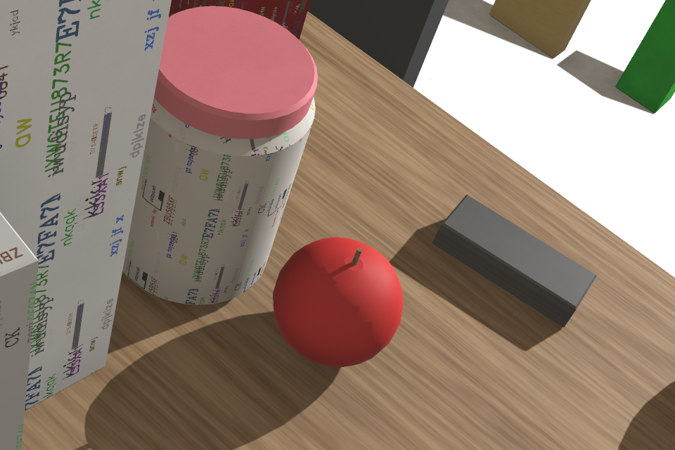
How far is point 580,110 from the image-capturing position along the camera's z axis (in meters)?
2.078

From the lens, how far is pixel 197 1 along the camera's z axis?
0.635 meters

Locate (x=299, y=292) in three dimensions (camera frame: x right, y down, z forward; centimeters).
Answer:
(-1.8, 3.2, 50.1)

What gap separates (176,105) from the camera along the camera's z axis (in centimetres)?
45.0

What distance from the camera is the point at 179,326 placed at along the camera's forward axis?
529mm

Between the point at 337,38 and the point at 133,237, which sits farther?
the point at 337,38

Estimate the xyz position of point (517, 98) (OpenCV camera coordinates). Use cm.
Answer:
(34.7, -24.3, 204.9)

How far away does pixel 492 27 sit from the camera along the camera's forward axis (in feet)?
7.202

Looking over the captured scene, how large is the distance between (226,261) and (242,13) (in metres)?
0.118

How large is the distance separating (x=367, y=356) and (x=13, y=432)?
18.7 centimetres

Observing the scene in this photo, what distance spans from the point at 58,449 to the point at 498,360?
0.766 feet

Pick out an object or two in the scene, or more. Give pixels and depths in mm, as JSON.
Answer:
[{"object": "block", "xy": [514, 260], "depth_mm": 596}]

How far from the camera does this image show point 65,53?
33.2cm

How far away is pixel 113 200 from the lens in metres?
0.409

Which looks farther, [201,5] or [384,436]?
[201,5]

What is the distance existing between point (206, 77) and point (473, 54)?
67.25 inches

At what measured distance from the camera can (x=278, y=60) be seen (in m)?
0.478

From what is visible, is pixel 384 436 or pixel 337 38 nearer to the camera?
pixel 384 436
